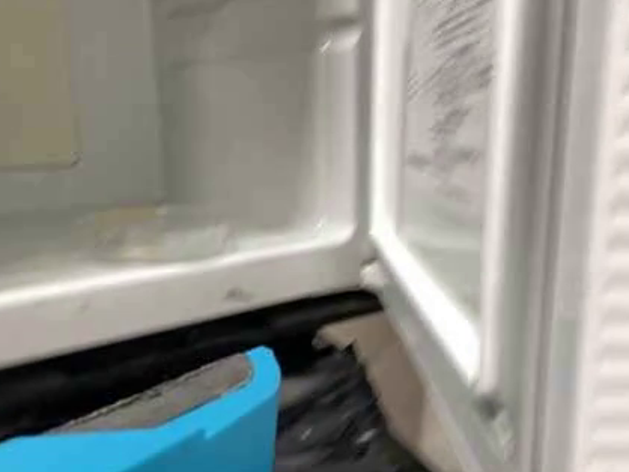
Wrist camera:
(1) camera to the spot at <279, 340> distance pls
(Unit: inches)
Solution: That's 16.7 inches.
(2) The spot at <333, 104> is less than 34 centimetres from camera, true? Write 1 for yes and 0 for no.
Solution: 0
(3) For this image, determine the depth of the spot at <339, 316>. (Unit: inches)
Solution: The depth is 17.8 inches.
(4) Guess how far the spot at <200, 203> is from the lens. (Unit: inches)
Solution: The spot at <200, 203> sits about 22.7 inches away.
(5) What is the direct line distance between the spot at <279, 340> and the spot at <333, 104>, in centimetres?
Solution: About 16.5 centimetres apart.
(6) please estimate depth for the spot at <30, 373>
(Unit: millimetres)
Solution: About 336 millimetres from the camera.
